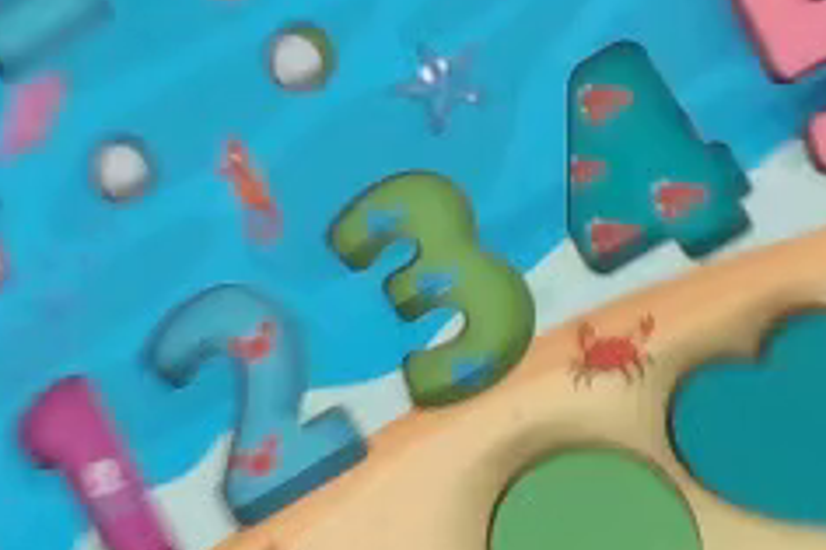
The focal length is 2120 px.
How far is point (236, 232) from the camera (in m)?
0.401
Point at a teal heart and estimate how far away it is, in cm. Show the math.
Location: (782, 436)
Opposite edges: (762, 512), (802, 313)
Size in the image = sqrt((802 - 762)^2 + (512 - 313)^2) = 203 px
Physical size ≈ 3.4 cm
Distance from the camera = focal length * physical size / size in the image = 2120 * 3.4 / 203 = 35.5 cm
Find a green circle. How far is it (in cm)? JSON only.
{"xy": [596, 541], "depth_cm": 35.9}
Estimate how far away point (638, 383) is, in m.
0.370
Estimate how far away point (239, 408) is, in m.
0.394
